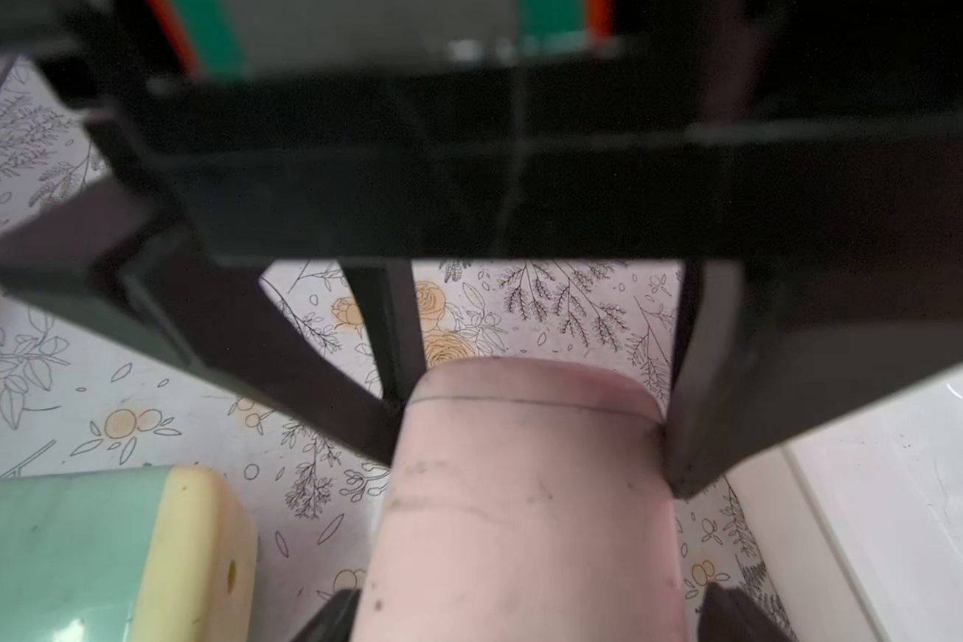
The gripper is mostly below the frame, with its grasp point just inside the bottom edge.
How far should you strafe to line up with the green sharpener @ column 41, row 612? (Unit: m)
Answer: For the green sharpener @ column 41, row 612: 0.112 meters to the left.
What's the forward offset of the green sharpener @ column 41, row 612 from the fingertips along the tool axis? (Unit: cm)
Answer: Around 1.1 centimeters to go.
